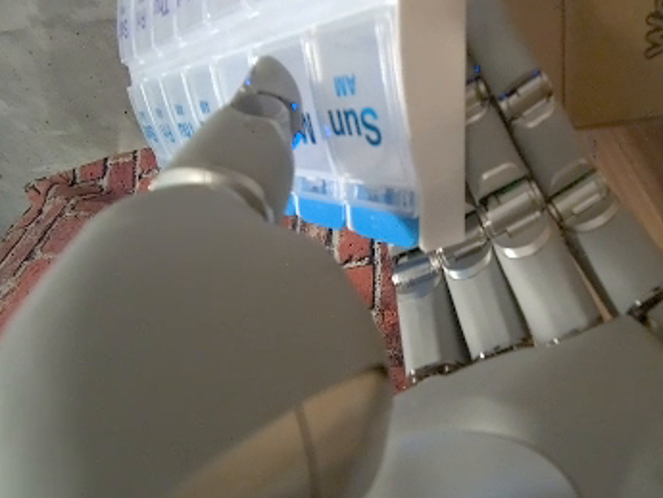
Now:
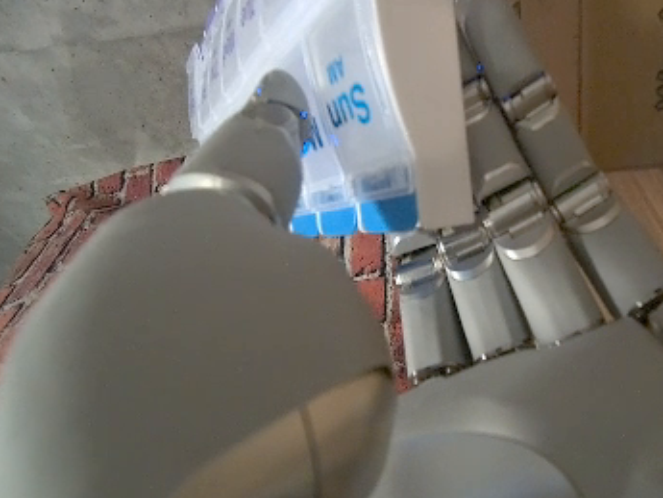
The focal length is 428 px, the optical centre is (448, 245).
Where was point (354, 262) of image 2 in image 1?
[342, 249]
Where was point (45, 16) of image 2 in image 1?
out of view
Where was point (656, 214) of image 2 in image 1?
[646, 185]
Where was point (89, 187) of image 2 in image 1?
[70, 174]
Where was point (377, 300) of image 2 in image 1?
[366, 288]
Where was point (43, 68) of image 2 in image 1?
[19, 50]
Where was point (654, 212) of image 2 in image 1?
[644, 184]
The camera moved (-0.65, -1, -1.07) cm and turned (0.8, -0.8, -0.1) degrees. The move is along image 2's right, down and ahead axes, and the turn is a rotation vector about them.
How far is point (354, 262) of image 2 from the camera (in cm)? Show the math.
Same point in image 1: (342, 249)
Lens distortion: small
With the camera's turn undone = (342, 249) rotated by (-0.8, 0.8, 0.1) degrees = (348, 255)
Parallax in y = 255 − 262 = -7 px, too small to triangulate
Depth ≈ 69.3 cm
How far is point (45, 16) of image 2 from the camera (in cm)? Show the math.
Same point in image 1: out of view, so can't triangulate
Depth ≈ 77.7 cm
